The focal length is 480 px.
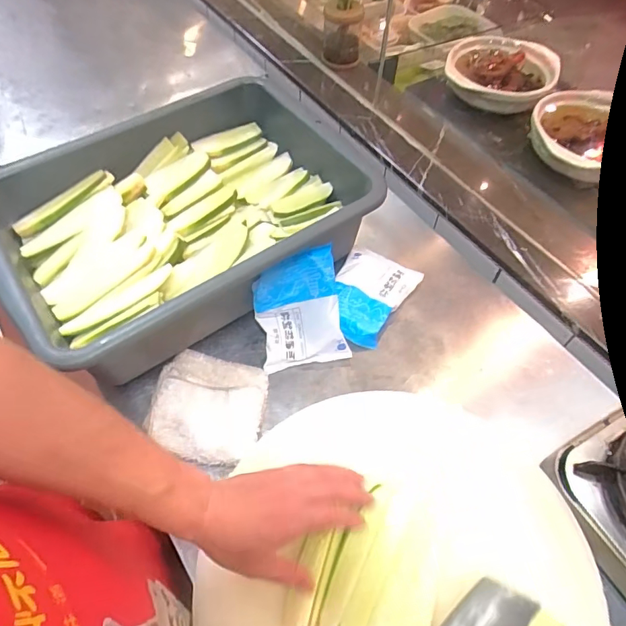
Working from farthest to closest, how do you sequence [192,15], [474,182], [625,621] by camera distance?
1. [192,15]
2. [474,182]
3. [625,621]

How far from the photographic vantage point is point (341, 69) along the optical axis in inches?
44.75

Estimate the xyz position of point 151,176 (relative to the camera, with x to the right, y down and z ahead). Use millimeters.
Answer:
(-266, -225, 787)

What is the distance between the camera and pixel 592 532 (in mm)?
552

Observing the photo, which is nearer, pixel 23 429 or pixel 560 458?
pixel 23 429

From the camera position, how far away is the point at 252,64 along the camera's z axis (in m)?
1.222

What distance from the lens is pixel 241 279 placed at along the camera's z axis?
61.5 cm

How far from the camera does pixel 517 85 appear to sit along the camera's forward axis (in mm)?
1093

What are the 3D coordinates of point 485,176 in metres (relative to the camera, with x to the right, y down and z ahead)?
(0.339, -0.269, 0.939)

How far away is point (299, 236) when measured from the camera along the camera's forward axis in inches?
25.11

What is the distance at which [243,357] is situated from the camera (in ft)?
2.305

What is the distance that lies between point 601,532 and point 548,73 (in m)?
1.001

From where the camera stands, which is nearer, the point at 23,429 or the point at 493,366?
the point at 23,429

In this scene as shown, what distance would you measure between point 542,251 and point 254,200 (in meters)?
0.498

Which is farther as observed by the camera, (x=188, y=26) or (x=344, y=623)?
(x=188, y=26)

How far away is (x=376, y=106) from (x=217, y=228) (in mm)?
529

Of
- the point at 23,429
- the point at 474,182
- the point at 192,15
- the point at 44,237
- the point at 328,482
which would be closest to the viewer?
the point at 23,429

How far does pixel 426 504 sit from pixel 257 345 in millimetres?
316

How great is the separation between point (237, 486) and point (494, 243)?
2.007 ft

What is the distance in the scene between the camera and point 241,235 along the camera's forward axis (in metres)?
0.728

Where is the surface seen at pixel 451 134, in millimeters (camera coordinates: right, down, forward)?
(306, -394, 1055)

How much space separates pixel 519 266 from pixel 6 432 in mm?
753

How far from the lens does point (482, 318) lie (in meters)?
0.770
